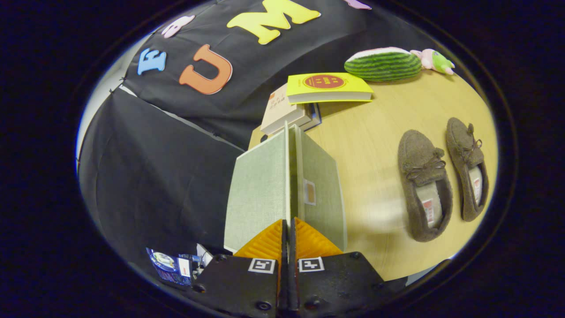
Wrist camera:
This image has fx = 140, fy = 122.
(1) What depth does the camera see the wooden table at 379,133 at? [inches] Digits only.
Solution: 11.7
(2) From where this photo was taken, how far away is the grey storage box at 318,185? [inches] Digits only.
Solution: 8.7
(3) How much distance separates the camera from pixel 242,117? [inches] Digits only.
Solution: 31.7
(4) Where along the depth axis is pixel 374,132, counting from the camera? [inches] Digits only.
Solution: 12.1
